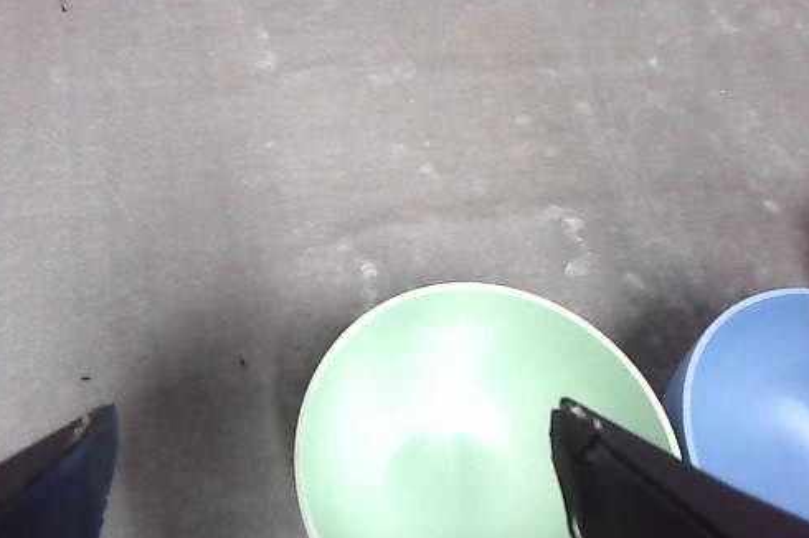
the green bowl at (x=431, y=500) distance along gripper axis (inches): 6.7
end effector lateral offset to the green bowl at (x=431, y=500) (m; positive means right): +0.043
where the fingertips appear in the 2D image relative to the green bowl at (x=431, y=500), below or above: above
